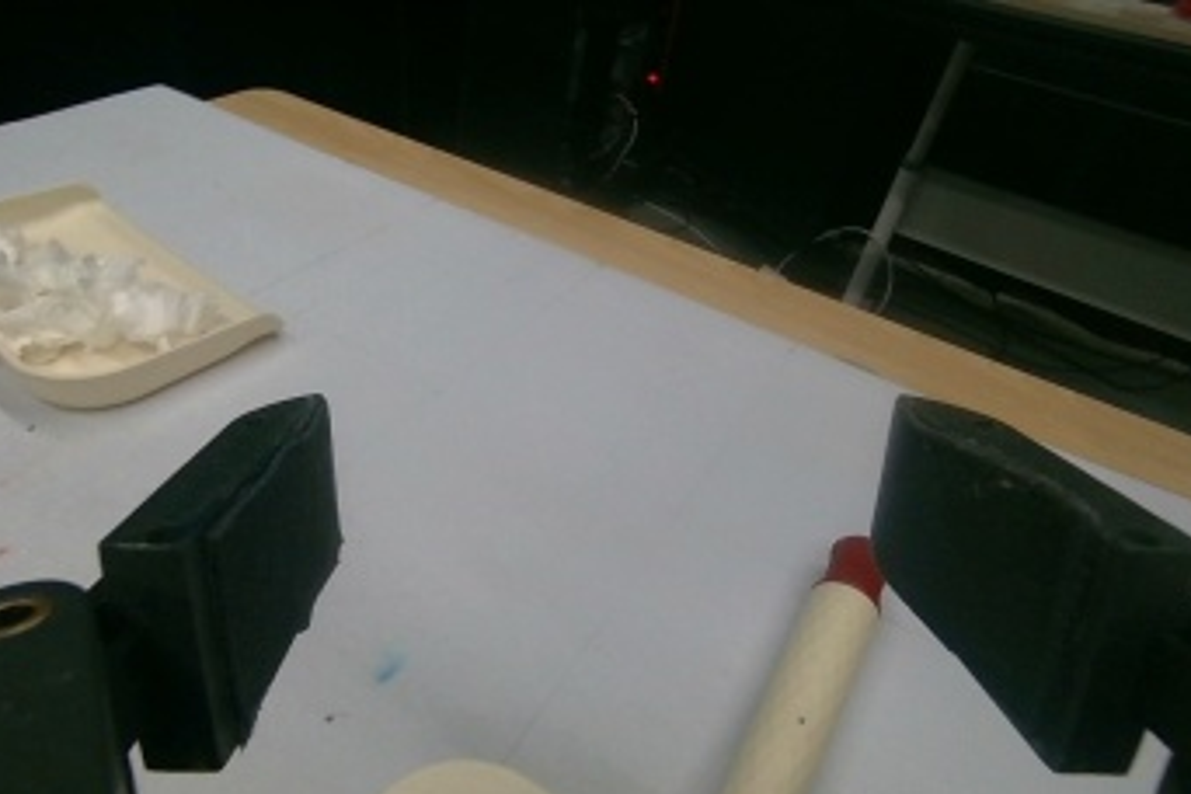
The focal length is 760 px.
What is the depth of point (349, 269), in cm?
40.8
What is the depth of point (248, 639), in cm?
7.2
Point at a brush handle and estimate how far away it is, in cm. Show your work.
Position in the image: (785, 740)
Endpoints: (772, 680), (842, 711)
Size in pixels = √((842 - 772)² + (711 - 680)²) = 77 px
True size ≈ 2.1 cm
Depth = focal length × true size / size in pixels = 760 × 2.1 / 77 = 20.7 cm
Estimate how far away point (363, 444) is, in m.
0.308
